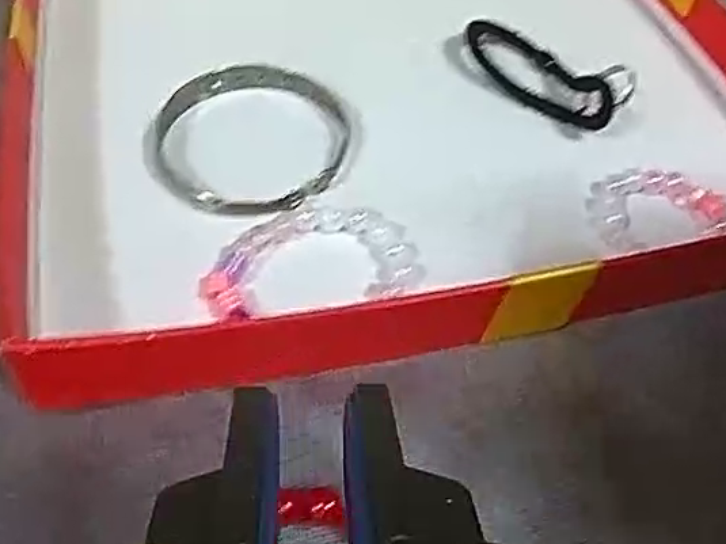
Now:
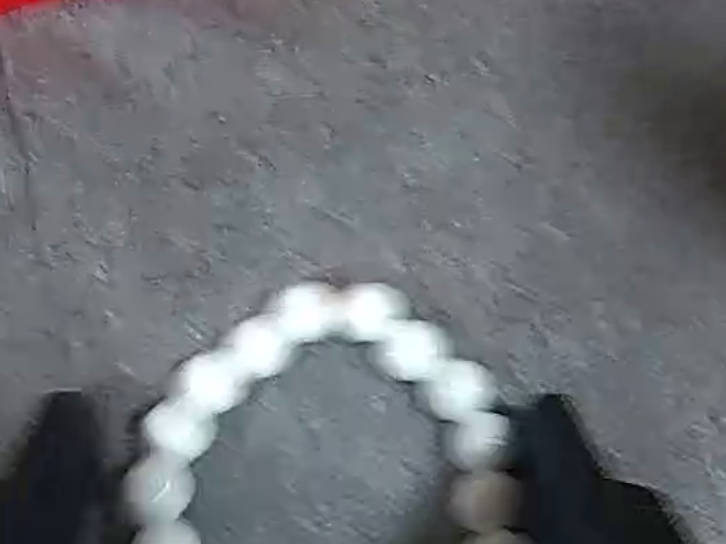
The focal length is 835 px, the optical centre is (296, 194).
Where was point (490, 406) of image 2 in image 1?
out of view
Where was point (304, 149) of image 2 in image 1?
out of view
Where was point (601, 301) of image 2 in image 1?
out of view
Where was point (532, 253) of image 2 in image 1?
out of view
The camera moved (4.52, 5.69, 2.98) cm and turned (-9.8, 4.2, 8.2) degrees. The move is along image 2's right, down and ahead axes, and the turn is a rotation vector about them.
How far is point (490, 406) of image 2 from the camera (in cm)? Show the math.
In image 1: out of view, so can't triangulate
Depth ≈ 12.1 cm
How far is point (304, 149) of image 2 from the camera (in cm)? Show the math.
In image 1: out of view, so can't triangulate
Depth ≈ 15.2 cm
